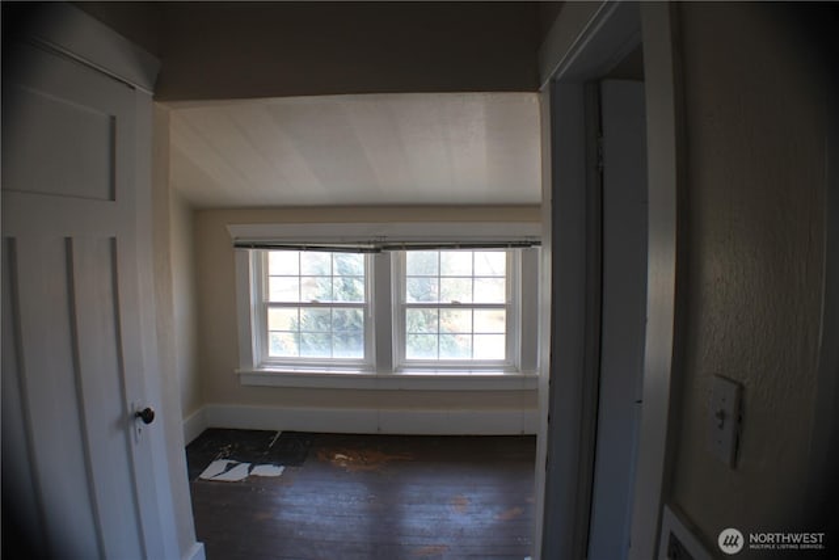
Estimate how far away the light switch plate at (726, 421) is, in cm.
45.8
